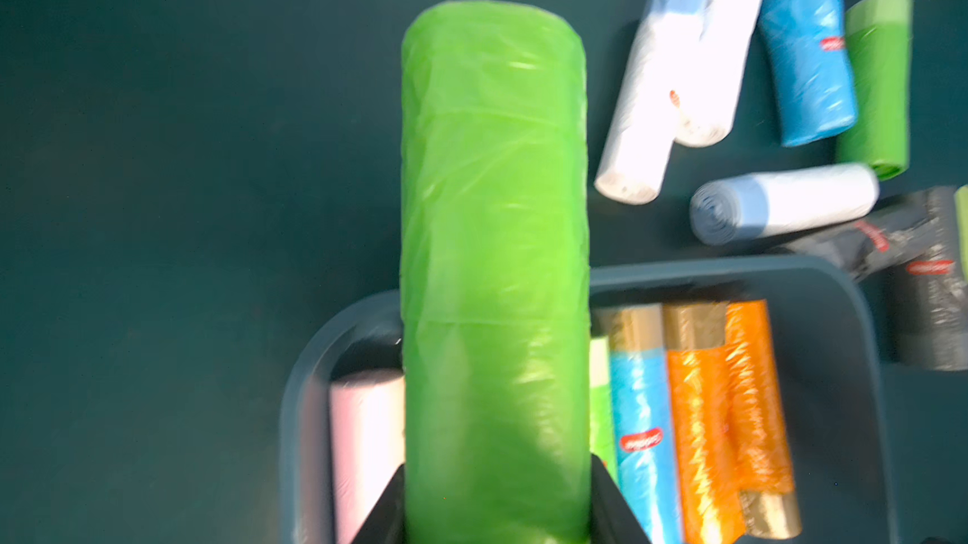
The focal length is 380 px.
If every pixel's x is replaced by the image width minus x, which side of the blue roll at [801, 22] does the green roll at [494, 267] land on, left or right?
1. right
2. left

1.

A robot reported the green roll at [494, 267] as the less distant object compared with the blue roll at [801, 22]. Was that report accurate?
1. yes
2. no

1.

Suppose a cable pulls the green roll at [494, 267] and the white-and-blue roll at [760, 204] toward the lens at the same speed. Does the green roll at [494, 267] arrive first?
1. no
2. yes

2.

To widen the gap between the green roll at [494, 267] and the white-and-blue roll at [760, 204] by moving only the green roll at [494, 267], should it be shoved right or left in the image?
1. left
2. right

1.

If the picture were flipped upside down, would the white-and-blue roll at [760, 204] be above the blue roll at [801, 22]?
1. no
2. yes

2.

